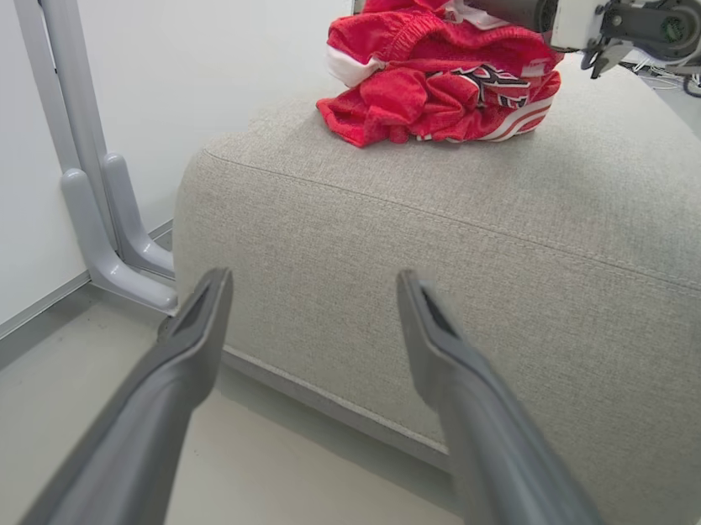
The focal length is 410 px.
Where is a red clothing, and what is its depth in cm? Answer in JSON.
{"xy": [419, 104], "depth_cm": 32.8}
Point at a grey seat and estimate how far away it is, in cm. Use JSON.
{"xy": [478, 249], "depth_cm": 29.1}
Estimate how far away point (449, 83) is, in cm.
32.3
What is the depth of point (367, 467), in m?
0.458
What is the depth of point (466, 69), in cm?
32.0
